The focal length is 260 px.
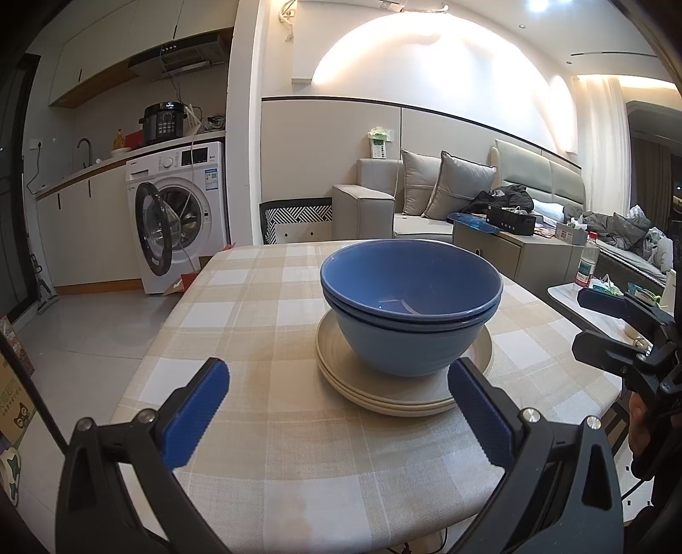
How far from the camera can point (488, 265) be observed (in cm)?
23.2

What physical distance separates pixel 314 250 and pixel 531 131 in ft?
9.30

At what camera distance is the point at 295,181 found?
5.806ft

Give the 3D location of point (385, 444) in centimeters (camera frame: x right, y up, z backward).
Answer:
(4.0, -13.8, -19.0)

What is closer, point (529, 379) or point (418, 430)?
point (418, 430)

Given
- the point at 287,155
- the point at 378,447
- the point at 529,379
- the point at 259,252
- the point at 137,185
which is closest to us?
the point at 378,447

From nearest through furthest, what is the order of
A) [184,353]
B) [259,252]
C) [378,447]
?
1. [378,447]
2. [184,353]
3. [259,252]

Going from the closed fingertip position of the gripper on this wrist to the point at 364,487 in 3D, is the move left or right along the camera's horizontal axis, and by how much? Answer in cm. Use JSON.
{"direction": "right", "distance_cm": 2.0}

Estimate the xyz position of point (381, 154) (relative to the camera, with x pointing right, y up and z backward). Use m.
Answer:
(0.313, 0.939, -1.718)

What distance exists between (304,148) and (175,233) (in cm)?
108.5

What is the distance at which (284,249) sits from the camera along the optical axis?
2.208 feet

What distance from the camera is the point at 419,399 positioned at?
0.22 meters

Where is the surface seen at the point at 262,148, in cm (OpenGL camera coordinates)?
(-53.9, 96.2, -162.7)

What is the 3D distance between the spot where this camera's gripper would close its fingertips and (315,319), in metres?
0.24

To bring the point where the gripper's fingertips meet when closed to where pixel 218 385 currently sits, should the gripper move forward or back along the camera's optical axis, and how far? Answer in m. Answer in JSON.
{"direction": "back", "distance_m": 0.034}

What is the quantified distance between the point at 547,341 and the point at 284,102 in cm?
196.5

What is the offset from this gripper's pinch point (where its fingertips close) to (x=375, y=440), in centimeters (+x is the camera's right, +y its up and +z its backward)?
(3.2, -10.1, -6.3)

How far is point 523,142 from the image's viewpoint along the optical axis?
185.6 centimetres

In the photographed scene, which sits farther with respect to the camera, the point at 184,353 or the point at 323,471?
the point at 184,353

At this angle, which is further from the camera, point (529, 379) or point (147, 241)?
point (147, 241)

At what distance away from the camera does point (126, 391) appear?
0.676ft

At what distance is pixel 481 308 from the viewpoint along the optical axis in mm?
165

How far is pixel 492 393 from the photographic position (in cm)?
7.8

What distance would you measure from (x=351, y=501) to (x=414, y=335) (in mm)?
134

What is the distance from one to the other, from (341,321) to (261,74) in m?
1.95

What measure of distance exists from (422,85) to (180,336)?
229.4 centimetres

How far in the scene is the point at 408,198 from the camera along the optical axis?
1.67m
